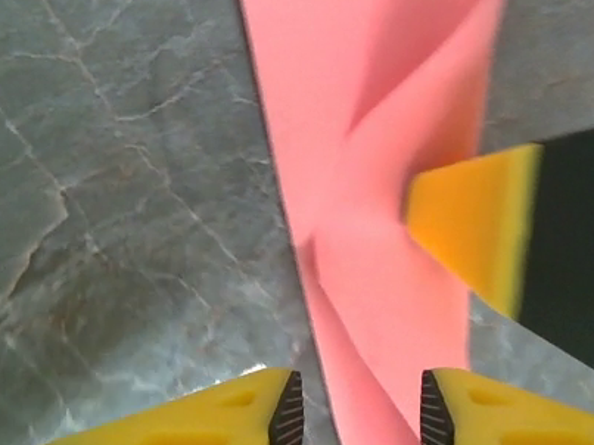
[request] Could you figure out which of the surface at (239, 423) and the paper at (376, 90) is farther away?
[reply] The paper at (376, 90) is further.
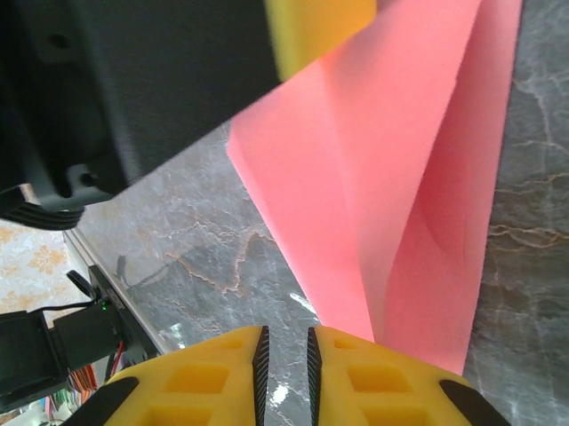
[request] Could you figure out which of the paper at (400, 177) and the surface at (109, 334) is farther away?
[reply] The surface at (109, 334) is further.
